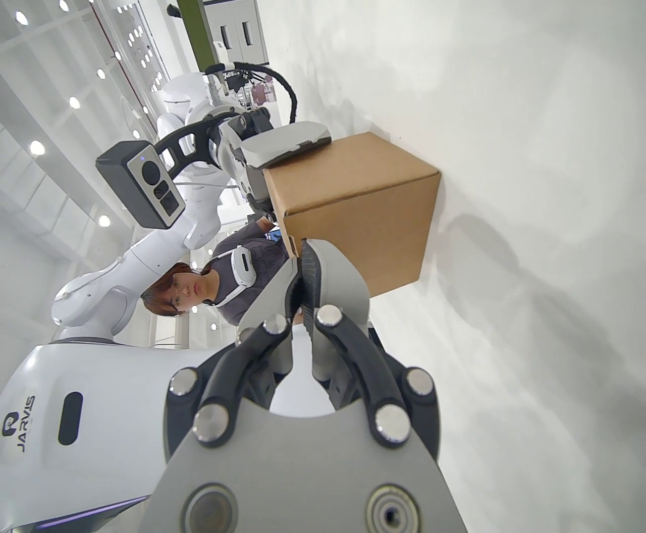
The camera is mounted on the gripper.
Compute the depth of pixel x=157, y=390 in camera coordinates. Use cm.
37.0 centimetres
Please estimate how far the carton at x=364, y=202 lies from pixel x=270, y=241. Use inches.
36.4 inches
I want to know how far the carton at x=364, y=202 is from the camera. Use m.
0.116 metres
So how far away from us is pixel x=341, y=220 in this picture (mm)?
119 millimetres
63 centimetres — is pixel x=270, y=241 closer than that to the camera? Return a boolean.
false
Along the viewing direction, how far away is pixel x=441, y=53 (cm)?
8.9 centimetres
